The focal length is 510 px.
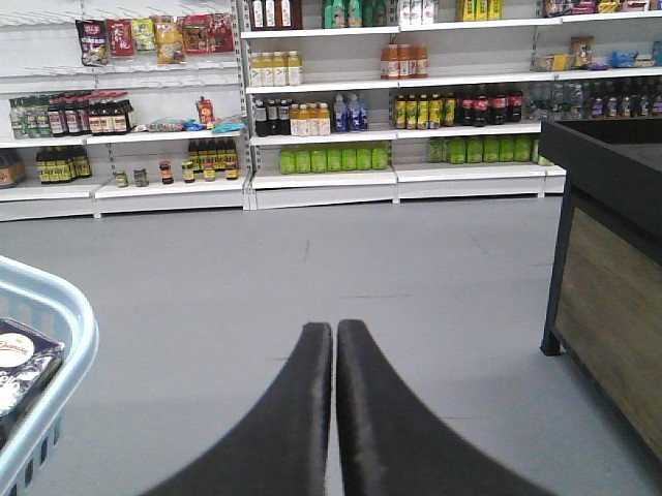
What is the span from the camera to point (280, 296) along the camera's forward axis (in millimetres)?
2122

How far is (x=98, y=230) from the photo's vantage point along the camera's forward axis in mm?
2937

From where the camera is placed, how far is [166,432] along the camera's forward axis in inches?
56.13

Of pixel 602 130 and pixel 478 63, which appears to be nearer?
pixel 602 130

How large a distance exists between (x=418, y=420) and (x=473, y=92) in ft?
10.993

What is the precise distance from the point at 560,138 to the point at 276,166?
2271 millimetres

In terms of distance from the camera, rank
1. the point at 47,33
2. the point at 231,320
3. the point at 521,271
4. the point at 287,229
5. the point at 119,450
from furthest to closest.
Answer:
the point at 47,33 > the point at 287,229 > the point at 521,271 > the point at 231,320 > the point at 119,450

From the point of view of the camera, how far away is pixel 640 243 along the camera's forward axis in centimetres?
112.1

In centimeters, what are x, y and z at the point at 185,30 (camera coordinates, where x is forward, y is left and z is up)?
(309.0, 85.6, 120.6)

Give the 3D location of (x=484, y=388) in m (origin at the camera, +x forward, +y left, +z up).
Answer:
(1.535, -0.467, -0.472)

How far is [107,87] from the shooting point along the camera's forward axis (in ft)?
10.590

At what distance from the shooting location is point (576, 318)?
1.468 metres

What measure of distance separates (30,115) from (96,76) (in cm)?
44.8

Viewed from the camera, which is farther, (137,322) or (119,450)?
(137,322)

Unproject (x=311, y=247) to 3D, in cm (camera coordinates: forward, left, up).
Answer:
(258.3, 8.4, -8.5)

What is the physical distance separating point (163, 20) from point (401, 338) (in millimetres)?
2413

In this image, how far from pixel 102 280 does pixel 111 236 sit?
58.1 centimetres

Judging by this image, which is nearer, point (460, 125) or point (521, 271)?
point (521, 271)

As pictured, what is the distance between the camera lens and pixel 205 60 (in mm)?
3177

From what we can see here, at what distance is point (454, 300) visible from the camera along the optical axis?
2030 mm

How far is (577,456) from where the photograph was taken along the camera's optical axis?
4.200 ft

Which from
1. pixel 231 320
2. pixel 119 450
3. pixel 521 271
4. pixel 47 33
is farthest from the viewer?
pixel 47 33

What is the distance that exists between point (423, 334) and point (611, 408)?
64.6cm
